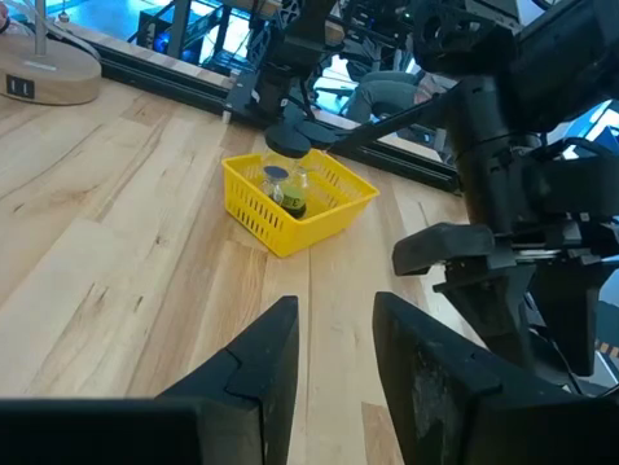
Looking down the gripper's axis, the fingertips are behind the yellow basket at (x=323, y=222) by 0.30m.
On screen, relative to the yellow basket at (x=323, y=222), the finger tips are lower.
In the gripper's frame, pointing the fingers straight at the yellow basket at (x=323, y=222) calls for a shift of 0.01m right and 0.07m down.
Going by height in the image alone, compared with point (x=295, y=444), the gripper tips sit higher.
